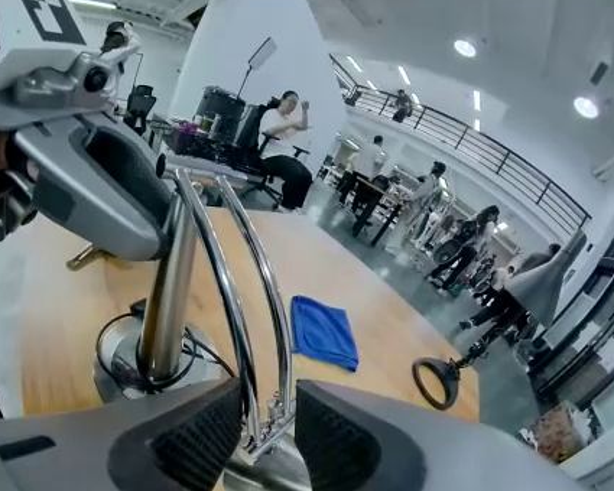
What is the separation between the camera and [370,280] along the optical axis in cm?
77.8

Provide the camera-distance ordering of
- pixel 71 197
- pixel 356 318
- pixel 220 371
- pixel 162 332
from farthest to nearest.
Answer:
1. pixel 356 318
2. pixel 220 371
3. pixel 162 332
4. pixel 71 197

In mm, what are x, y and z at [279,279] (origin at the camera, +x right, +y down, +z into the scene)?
(-65, 80, 513)

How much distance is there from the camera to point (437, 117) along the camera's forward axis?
4711 mm

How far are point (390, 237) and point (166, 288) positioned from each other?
3.40 metres

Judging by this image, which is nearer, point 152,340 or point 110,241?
point 110,241

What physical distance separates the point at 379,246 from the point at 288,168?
179.8 cm

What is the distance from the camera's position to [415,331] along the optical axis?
63.1cm

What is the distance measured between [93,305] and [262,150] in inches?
106.18

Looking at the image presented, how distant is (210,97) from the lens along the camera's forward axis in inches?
91.86

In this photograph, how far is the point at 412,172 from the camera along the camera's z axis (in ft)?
16.28

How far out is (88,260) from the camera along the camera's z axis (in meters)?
0.27

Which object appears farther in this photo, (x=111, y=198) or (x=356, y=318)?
(x=356, y=318)

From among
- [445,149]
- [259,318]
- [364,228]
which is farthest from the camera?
[445,149]

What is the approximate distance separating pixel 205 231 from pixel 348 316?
0.47 metres

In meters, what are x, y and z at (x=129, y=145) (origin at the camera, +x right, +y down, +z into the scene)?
(-0.124, -0.079, 0.123)

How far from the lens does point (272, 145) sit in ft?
8.54

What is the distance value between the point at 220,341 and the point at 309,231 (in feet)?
2.13

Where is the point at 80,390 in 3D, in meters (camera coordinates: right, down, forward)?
(-0.244, 0.153, 0.126)

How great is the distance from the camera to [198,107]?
2.45 m

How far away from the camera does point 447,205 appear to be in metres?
4.84

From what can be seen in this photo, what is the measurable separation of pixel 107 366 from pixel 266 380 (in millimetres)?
210

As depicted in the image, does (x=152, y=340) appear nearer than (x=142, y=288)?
Yes
